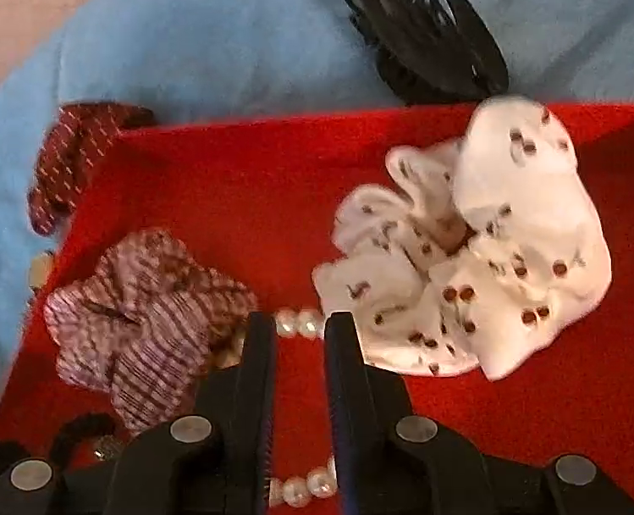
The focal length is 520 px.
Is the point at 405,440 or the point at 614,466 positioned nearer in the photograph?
the point at 405,440

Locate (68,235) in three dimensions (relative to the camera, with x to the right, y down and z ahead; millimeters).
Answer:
(-114, -8, 220)

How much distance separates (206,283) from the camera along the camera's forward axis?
18.3cm

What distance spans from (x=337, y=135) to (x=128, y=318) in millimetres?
104

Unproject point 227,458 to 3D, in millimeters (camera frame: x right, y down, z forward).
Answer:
(-14, 33, 80)

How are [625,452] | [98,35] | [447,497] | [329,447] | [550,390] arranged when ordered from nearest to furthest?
[447,497] < [625,452] < [550,390] < [329,447] < [98,35]

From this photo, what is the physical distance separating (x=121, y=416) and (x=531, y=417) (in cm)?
14.1

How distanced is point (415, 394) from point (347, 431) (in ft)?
0.26

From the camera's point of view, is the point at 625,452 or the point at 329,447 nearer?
the point at 625,452

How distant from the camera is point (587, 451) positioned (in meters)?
0.12

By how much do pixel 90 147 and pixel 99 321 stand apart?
109 millimetres

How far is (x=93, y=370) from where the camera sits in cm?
18.7

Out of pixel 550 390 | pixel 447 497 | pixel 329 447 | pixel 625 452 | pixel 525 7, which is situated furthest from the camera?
pixel 525 7

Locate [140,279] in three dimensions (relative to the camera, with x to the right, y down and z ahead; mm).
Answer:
(-66, 9, 187)

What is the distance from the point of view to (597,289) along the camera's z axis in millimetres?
116

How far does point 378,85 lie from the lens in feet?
0.71

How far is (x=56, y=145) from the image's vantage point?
26.9 centimetres

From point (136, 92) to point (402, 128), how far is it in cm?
20.3

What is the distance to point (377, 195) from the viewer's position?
16.0 cm

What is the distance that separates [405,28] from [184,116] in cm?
13.5

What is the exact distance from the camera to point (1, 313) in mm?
286

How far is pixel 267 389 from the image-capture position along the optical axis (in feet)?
0.31
